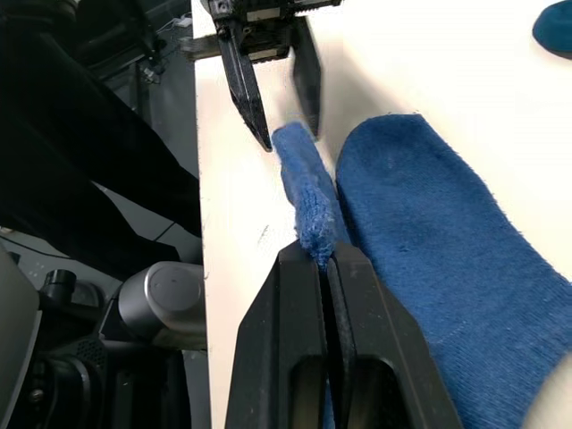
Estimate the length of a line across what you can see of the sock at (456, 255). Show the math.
Actual size: about 16.1 cm
Endpoints: (374, 118), (537, 389)
Size in the image = sqrt((537 - 374)^2 + (389 - 118)^2) = 316 px
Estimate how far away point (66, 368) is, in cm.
27.7
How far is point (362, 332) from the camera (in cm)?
6.1
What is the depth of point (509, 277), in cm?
14.6
